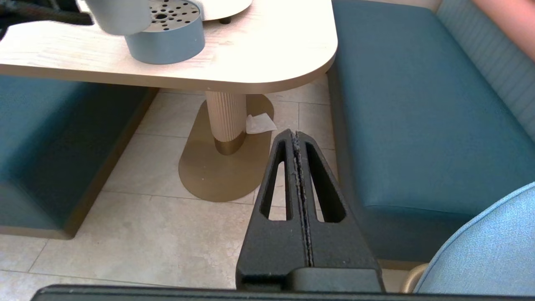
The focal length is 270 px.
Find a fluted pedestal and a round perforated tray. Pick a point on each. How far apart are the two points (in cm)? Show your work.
Fluted pedestal: at (226, 121), depth: about 111.0 cm
Round perforated tray: at (169, 31), depth: about 36.7 cm
Difference across the image: about 5.0 cm
Depth difference = 111.0 - 36.7 = 74.3 cm
Distance = sqrt(difference across the image^2 + depth difference^2) = sqrt(5.0^2 + 74.3^2) = 74.5 cm
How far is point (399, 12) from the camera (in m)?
1.21
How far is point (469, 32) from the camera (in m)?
1.05
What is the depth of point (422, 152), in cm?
67.3
